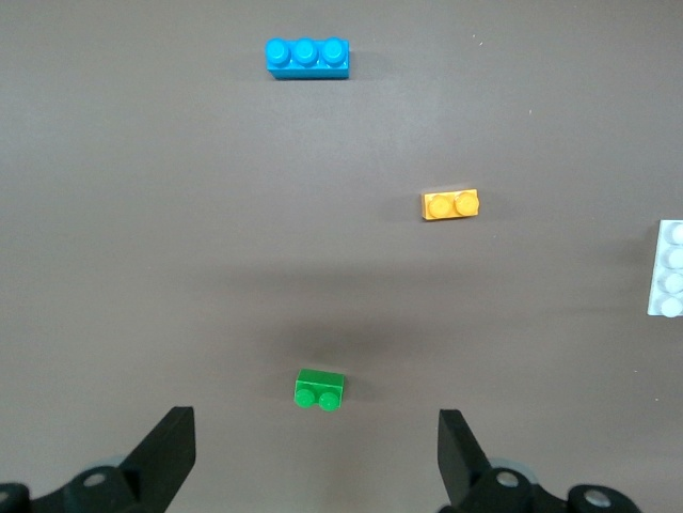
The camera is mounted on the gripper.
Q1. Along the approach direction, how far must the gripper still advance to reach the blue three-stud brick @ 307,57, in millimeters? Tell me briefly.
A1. 314 millimetres or so.

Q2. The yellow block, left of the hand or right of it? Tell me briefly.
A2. Easy: right.

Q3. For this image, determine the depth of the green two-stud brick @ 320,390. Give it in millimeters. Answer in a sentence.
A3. I'd estimate 551 millimetres.

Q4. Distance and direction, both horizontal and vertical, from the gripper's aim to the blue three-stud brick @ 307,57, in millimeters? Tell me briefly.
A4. Roughly 31 millimetres left and 261 millimetres up.

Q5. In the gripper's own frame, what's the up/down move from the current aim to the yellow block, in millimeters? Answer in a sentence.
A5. The yellow block is 100 millimetres up.

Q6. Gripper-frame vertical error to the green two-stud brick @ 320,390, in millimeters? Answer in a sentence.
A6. It's 144 millimetres down in the gripper's frame.

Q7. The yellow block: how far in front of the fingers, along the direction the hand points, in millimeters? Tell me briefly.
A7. Still 330 millimetres.

